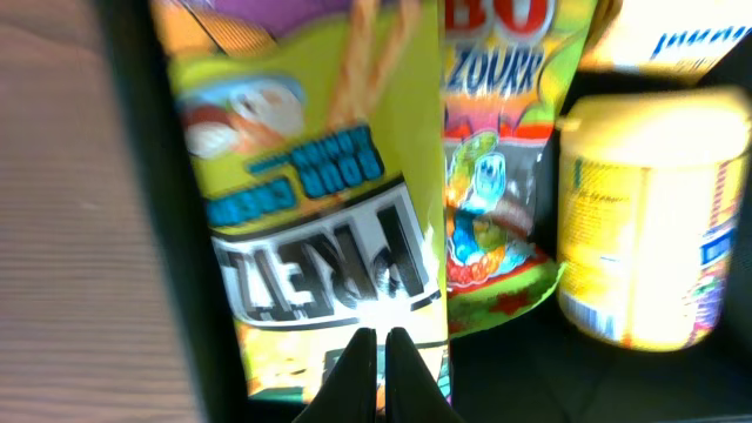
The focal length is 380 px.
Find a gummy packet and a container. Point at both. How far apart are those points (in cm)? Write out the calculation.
Gummy packet: pixel (309, 109), depth ~ 9.3 cm
Container: pixel (653, 170), depth ~ 12.1 cm
Offset in the image plane ~ 10.6 cm
Depth offset = 12.1 - 9.3 = 2.8 cm
Total distance = sqrt(offset in the image plane**2 + depth offset**2) = sqrt(10.6**2 + 2.8**2) = 11.0 cm
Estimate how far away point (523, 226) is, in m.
0.17
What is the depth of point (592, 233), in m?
0.14
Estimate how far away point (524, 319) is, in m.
0.17
